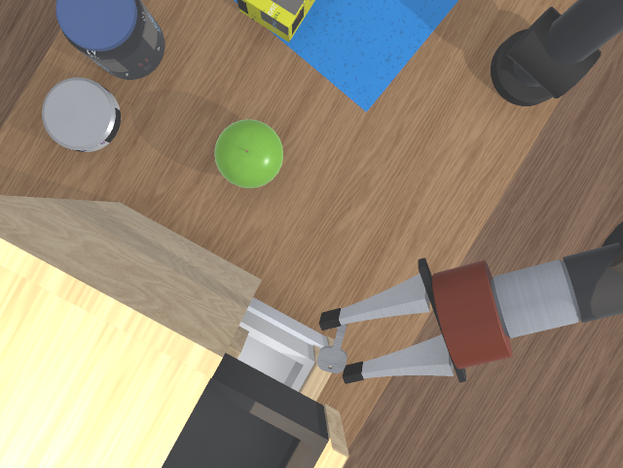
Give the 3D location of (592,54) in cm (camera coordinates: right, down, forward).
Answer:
(30.1, -19.2, 74.5)

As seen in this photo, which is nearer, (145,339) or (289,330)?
(145,339)

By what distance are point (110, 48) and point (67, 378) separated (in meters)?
0.418

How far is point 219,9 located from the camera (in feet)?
2.819

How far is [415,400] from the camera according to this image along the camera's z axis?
5.263ft

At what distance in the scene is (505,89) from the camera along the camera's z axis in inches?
33.01

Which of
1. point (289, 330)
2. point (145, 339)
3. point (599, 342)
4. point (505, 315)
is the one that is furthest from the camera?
point (599, 342)

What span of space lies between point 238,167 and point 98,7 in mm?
218

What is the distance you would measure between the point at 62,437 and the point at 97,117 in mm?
504

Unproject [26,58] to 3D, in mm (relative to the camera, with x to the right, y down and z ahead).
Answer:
(-628, -388, 1561)

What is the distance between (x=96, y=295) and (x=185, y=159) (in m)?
0.482

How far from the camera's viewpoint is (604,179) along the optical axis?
159.9cm

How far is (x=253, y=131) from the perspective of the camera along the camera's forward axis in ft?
2.615

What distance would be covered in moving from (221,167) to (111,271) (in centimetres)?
35.9

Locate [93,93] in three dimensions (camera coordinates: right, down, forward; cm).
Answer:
(-25.4, -16.4, 82.4)

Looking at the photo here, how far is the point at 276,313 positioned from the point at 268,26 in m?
0.344

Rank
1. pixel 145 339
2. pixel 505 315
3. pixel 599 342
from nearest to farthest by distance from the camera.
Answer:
pixel 145 339 → pixel 505 315 → pixel 599 342

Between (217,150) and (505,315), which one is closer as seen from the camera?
(505,315)

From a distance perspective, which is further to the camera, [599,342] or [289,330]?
[599,342]

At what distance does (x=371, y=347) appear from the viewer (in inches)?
34.49

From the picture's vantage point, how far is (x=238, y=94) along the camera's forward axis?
33.97 inches

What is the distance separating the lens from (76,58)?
0.857 metres

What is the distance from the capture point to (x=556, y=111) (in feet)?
5.223
